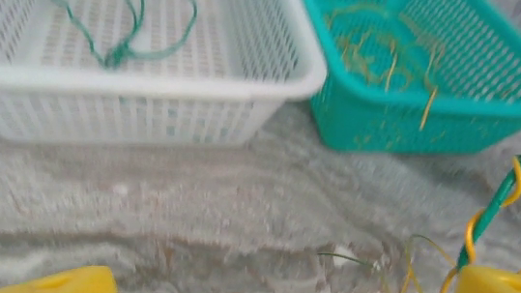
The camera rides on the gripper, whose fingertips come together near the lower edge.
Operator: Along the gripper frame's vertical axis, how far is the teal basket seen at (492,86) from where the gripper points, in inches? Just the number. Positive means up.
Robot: -2.0
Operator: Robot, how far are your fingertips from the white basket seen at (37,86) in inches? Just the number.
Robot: 7.2
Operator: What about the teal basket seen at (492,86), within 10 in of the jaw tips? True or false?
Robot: false
